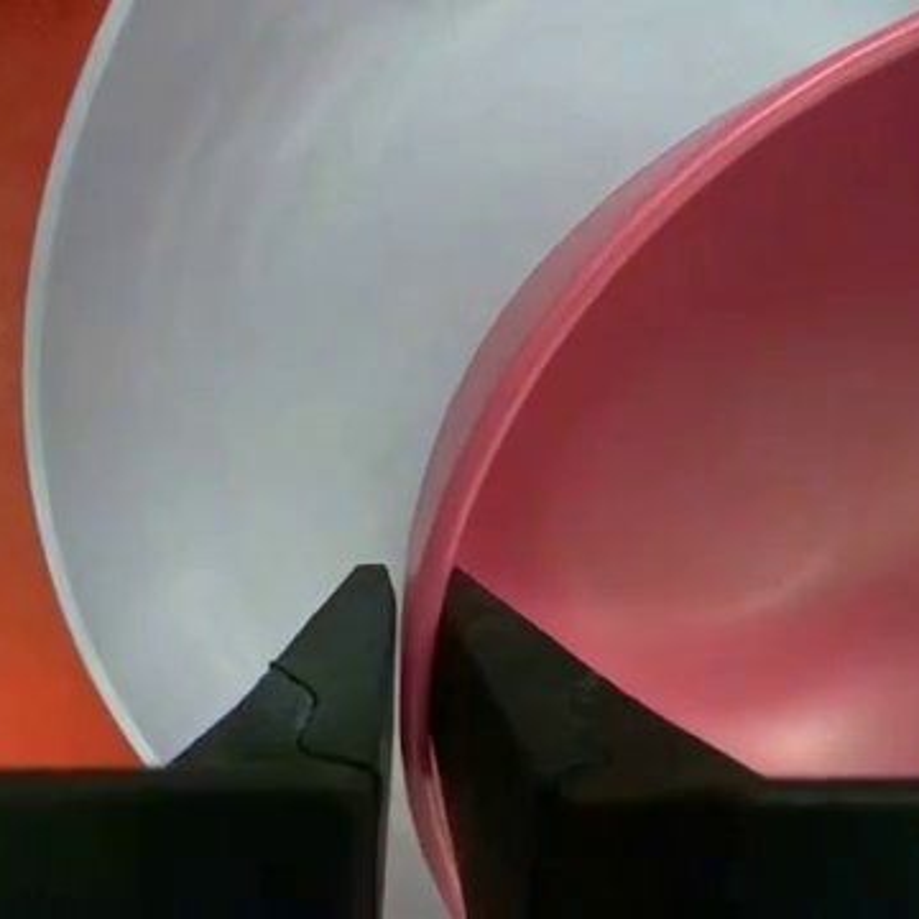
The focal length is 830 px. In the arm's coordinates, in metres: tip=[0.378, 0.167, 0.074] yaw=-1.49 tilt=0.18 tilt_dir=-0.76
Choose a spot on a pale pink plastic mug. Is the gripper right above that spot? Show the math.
Pale pink plastic mug: at (792, 470)
Spot straight below the gripper: (352, 489)
Gap right in the image ≈ 0.070 m
Gap up in the image ≈ 0.011 m
Image right, in the arm's axes = (cos(yaw), sin(yaw)) = (cos(-1.49), sin(-1.49)) = (0.081, -0.997)
Image up, in the arm's axes = (-sin(yaw), cos(yaw)) = (0.997, 0.081)
Move = gap right × image right + gap up × image up = 0.070 × (0.081, -0.997) + 0.011 × (0.997, 0.081) = (0.017, -0.069) m
Goal = tip + move = (0.378, 0.167) + (0.017, -0.069) = (0.395, 0.098) m
Distance to move = √(0.017² + (-0.069)²) = 0.071 m
Lined up (within 0.02 m)? 0.071 ≥ 0.02, so no
